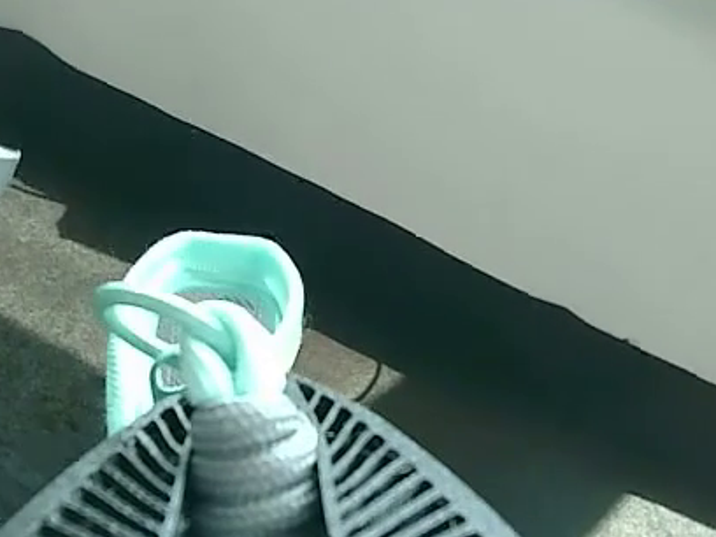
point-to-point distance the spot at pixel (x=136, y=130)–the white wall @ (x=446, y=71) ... 0.240 m
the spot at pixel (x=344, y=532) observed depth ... 0.095 m
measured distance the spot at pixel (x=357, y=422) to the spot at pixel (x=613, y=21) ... 0.352 m
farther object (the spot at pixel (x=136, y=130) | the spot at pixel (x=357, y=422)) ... the spot at pixel (x=136, y=130)
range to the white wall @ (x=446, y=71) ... 0.447 m
